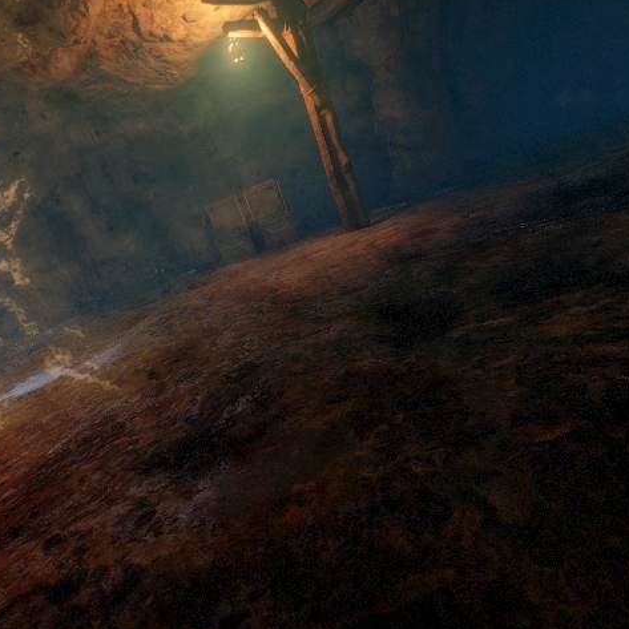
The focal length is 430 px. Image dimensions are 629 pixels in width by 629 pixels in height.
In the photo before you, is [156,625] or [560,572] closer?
[560,572]

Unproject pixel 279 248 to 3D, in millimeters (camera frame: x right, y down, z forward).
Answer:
(-955, -1776, 11220)

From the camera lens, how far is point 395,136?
11.7 meters

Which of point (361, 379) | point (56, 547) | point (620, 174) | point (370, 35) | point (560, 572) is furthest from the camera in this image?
point (370, 35)

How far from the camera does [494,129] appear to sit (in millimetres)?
13266

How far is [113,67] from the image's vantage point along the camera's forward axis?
8.36 meters

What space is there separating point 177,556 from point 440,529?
86 centimetres

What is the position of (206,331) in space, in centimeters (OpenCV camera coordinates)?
(-119, 19, 457)

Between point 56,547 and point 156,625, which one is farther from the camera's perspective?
point 56,547

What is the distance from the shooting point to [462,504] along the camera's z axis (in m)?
1.33

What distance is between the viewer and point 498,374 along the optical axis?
1.98m

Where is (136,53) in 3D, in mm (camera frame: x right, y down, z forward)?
(-3554, -5180, 8065)

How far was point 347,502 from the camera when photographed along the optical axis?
1459 mm

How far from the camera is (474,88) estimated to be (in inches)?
551

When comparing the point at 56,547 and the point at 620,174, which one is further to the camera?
the point at 620,174

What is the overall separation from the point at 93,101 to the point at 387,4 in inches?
299

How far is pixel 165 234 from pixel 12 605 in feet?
46.3

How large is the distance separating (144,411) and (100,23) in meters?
7.28

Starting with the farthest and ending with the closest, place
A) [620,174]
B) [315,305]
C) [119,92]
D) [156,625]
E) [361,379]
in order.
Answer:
[119,92]
[620,174]
[315,305]
[361,379]
[156,625]

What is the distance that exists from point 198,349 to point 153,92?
831 centimetres

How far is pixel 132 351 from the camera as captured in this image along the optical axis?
468cm

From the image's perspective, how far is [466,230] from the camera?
217 inches

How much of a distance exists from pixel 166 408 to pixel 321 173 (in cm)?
1264
